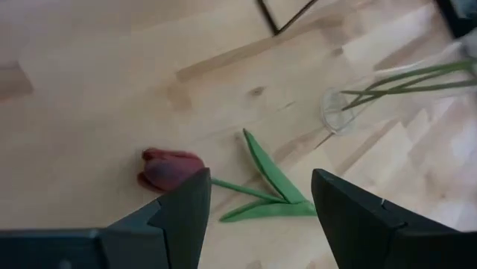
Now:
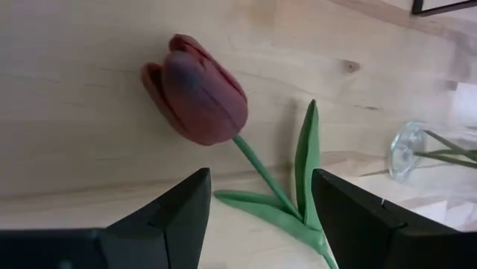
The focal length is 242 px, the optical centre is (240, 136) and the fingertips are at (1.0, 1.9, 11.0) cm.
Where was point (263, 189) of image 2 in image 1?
[249, 199]
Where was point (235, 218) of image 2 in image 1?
[242, 227]
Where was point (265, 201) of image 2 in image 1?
[255, 204]
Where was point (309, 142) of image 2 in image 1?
[258, 157]
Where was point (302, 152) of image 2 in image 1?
[258, 164]
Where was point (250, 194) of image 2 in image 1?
[243, 206]
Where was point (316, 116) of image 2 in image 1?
[251, 136]
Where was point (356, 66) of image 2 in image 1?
[260, 89]
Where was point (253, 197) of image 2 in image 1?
[245, 207]
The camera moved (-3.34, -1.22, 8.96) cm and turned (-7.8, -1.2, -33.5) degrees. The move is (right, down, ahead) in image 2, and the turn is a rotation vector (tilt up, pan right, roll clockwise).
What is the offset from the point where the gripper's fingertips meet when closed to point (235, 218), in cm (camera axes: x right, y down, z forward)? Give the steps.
In image 1: (242, 227)
Lens distortion: small
With the camera's turn undone = (242, 227) rotated by (7.8, 1.2, 33.5) degrees = (207, 181)
Shift in y = 181 - 218 = -37 px
Pixels from centre = 181 - 136 = 45 px
Depth = (focal length * move down - pixels from centre * move ahead) / shift = (242 * (-1.22) - 45 * 8.96) / (-37) = (-295.24 - 403.2) / (-37) = -698.44 / (-37) = 18.9 cm
Right of the camera = (x - centre x) * depth / focal length = (235 - 240) * 18.9 / 242 = -0.4 cm
Down from the camera = (y - centre y) * depth / focal length = (218 - 136) * 18.9 / 242 = 6.4 cm
Offset = (right, down, depth) - fingertips = (-0.4, 6.4, 18.9) - (1.0, 1.9, 11.0) = (-1.4, 4.5, 7.9) cm
Between the fingers? no
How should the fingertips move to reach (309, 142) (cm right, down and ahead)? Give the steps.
In image 1: (258, 157)
Lens distortion: small
With the camera's turn undone = (258, 157) rotated by (7.8, 1.2, 33.5) degrees = (258, 134)
Shift in x = 258 - 309 = -51 px
Pixels from centre = 258 - 240 = 18 px
Depth = (focal length * move right - pixels from centre * move ahead) / shift = (242 * (-3.34) - 18 * 8.96) / (-51) = (-808.28 - 161.28) / (-51) = -969.56 / (-51) = 19.0 cm
Right of the camera = (x - centre x) * depth / focal length = (309 - 240) * 19.0 / 242 = 5.4 cm
Down from the camera = (y - centre y) * depth / focal length = (142 - 136) * 19.0 / 242 = 0.5 cm
Offset = (right, down, depth) - fingertips = (5.4, 0.5, 19.0) - (1.0, 1.9, 11.0) = (4.4, -1.4, 8.0) cm
Between the fingers? no
